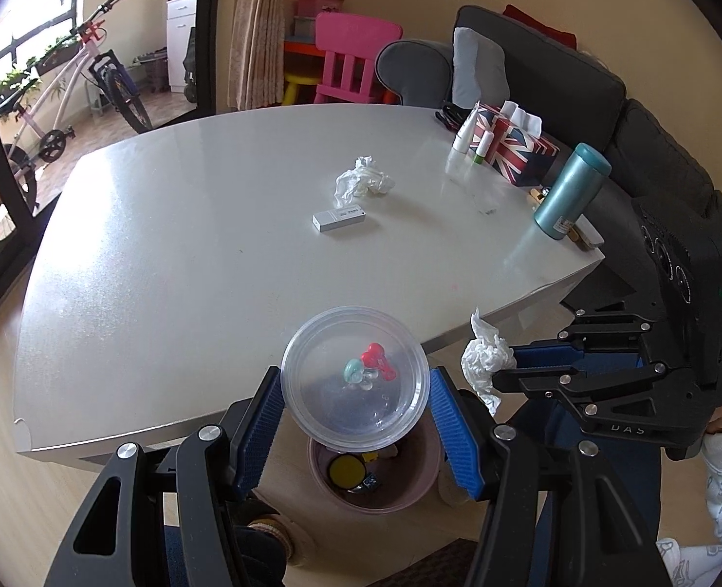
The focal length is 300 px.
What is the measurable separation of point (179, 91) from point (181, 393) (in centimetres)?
245.4

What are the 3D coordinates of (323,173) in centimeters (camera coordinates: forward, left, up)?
(37.8, 5.0, 16.1)

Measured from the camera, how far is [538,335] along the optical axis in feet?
2.836

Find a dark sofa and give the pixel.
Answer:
[549, 59]

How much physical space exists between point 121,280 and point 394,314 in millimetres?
276

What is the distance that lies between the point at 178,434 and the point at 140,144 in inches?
19.62

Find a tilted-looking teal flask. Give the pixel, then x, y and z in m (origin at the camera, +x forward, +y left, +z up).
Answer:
[571, 193], at (0.345, -0.311, 0.150)

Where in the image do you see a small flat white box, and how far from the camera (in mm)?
[340, 218], 316 mm

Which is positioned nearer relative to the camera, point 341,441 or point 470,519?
point 341,441

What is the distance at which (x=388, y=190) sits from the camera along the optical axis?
35.6 cm

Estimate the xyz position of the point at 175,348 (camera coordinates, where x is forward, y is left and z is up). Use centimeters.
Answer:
(20.9, 15.2, -4.4)

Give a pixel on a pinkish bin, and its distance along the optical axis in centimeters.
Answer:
(374, 478), 54.0 centimeters

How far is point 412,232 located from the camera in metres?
0.339

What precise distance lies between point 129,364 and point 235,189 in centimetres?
23.9

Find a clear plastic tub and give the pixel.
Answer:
(354, 375)

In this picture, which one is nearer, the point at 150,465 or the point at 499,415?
the point at 150,465

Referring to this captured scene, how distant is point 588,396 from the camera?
0.120m

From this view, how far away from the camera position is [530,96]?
875mm

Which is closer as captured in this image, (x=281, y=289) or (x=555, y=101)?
(x=281, y=289)

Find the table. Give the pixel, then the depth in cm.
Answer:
[184, 273], 25.2 cm

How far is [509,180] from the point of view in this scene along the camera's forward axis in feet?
1.592

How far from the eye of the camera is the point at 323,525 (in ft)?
1.576

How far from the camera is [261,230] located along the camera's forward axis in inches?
11.79
